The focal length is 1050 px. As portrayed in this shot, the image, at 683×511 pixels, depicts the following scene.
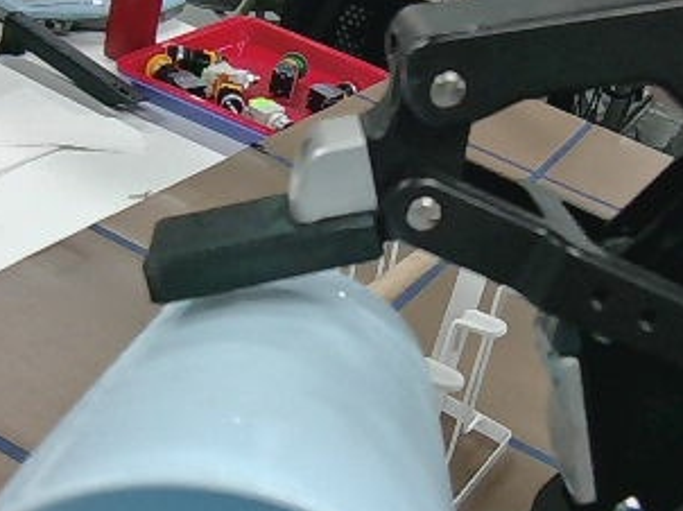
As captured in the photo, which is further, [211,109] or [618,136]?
[618,136]

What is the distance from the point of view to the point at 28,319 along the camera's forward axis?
28.91 inches

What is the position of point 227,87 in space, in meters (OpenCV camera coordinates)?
(-0.137, -0.203, 1.270)

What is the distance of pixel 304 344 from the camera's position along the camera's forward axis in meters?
0.172

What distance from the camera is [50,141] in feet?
3.671

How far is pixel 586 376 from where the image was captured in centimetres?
17.5

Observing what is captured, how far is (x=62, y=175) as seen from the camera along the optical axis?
106.7 centimetres

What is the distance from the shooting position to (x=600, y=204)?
113.8 centimetres

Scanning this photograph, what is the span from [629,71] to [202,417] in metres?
0.079

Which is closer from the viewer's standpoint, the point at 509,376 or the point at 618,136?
the point at 509,376

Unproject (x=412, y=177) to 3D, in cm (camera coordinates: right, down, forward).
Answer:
(1.1, -1.2, 15.8)

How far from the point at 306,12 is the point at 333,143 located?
2.112m

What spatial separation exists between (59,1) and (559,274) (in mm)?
1327

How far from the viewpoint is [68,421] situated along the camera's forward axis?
15.7cm

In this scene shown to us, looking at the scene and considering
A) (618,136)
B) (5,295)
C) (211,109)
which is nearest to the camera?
(5,295)

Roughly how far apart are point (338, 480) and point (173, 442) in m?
0.022

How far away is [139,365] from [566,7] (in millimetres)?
86

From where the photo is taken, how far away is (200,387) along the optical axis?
15.3 cm

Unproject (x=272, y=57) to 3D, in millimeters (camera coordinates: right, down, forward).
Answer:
(-94, -271, 1439)

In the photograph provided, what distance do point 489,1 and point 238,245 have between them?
53mm

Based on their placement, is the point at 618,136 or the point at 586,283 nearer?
the point at 586,283

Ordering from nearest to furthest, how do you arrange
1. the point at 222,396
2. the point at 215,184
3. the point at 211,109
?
1. the point at 222,396
2. the point at 215,184
3. the point at 211,109

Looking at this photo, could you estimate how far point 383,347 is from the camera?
191 mm
